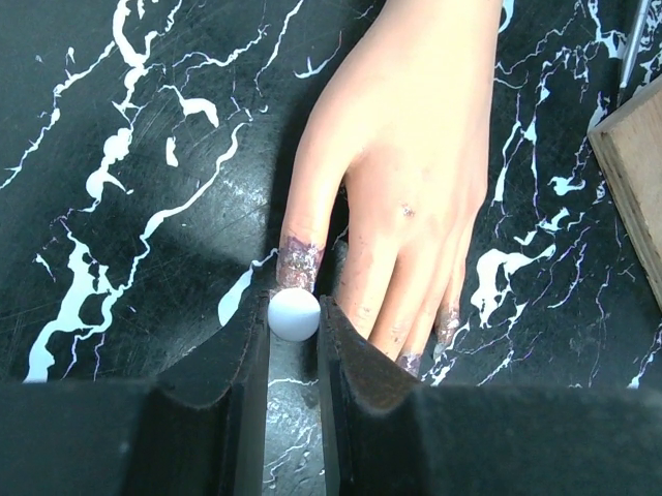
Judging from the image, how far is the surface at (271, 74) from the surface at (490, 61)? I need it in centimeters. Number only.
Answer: 8.5
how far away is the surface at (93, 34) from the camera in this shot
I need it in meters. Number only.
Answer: 0.155
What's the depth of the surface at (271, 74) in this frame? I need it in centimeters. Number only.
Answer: 17.9
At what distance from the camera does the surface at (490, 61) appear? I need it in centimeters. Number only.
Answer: 17.6
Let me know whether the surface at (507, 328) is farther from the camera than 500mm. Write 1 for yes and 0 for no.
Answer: 0
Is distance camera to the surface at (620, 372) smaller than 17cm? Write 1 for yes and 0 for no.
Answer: 0
